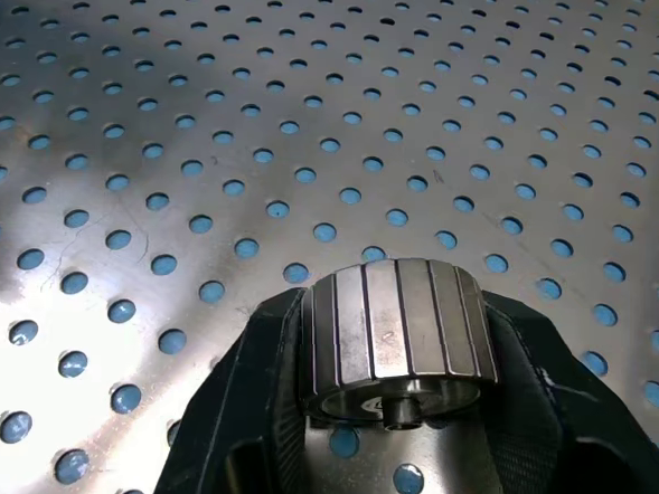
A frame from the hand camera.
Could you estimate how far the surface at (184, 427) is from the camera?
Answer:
0.065 metres
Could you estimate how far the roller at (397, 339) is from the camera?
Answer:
0.077 metres
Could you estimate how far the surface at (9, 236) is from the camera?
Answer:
0.123 metres
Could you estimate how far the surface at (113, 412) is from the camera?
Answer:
0.098 metres
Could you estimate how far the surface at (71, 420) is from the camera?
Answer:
0.097 metres
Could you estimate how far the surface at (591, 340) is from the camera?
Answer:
0.117 metres
